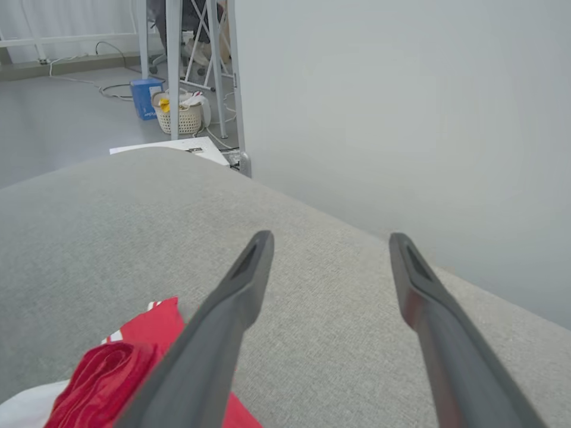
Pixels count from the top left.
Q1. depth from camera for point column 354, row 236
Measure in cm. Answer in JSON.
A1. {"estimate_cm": 37.9}

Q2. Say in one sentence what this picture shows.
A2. Two dark gripper fingers reach over a grey surface with a bunched red and white cloth at the lower left.

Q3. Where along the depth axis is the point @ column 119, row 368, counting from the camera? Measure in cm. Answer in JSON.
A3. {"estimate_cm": 19.8}

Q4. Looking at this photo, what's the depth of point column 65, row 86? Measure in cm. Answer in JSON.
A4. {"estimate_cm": 209.2}

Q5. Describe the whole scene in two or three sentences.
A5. A grey, rounded-edge surface fills most of the view, with red and white fabric at the lower left and two dark gripper fingers in the foreground. A plain pale panel stands along the right side. In the background at the upper left, a blue item and a white basket sit on a grey floor near some table legs and cables.

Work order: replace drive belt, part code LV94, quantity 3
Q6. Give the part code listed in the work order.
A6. LV94

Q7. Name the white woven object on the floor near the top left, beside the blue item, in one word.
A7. Basket

